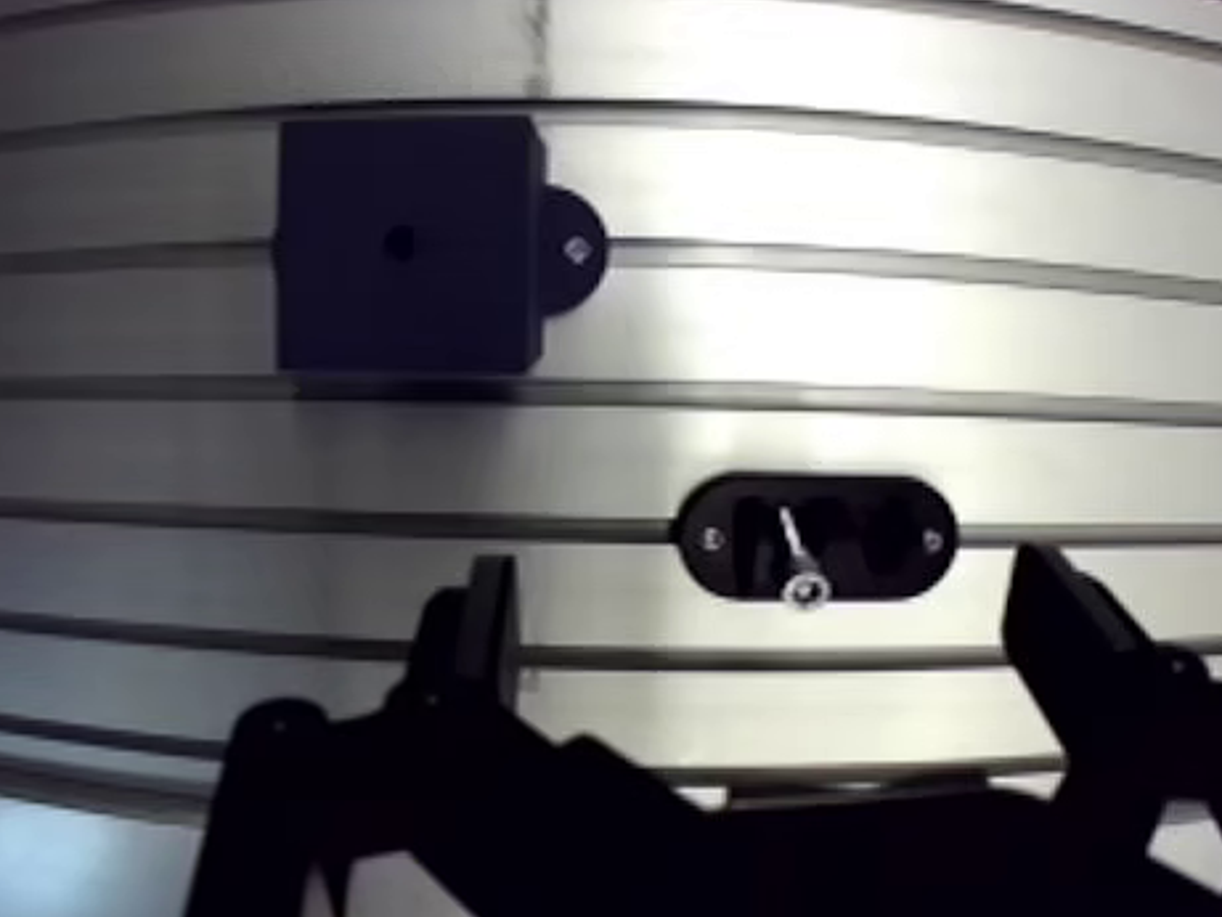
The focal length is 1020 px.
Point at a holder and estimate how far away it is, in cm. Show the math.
Position in the image: (894, 536)
Edge pixels: (671, 540), (958, 540)
Apparent size = 958 - 671 = 287 px
Real size ~ 10.5 cm
Distance = focal length * real size / apparent size = 1020 * 10.5 / 287 = 37.3 cm
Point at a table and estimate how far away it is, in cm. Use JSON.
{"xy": [931, 141], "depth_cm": 34.4}
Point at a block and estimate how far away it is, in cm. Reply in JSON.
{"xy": [404, 242], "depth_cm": 28.5}
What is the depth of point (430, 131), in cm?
27.6
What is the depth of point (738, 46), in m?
0.336
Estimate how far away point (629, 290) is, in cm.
35.2
